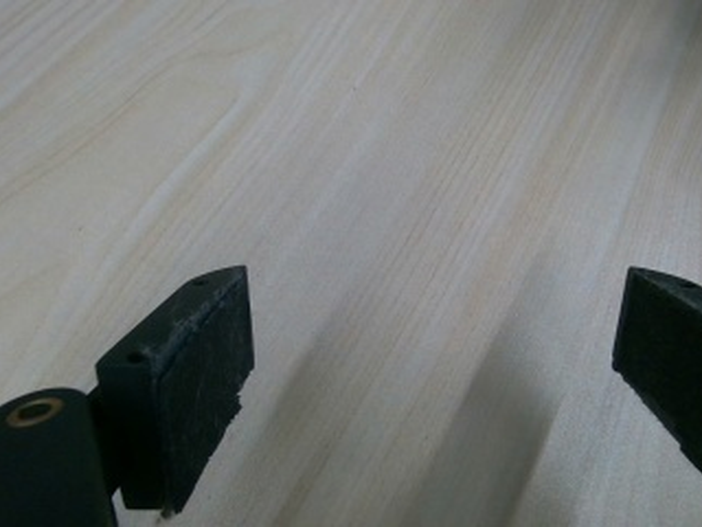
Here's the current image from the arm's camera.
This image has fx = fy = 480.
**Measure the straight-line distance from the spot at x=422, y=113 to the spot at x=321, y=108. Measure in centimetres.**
About 3.3 centimetres.

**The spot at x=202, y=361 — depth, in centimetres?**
I'd estimate 7.8 centimetres.

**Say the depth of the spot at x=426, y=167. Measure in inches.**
Approximately 5.7 inches.

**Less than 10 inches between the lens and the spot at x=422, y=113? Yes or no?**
yes

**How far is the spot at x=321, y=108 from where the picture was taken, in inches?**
Close to 6.1 inches.

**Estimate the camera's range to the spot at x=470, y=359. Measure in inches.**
Depth: 4.8 inches.

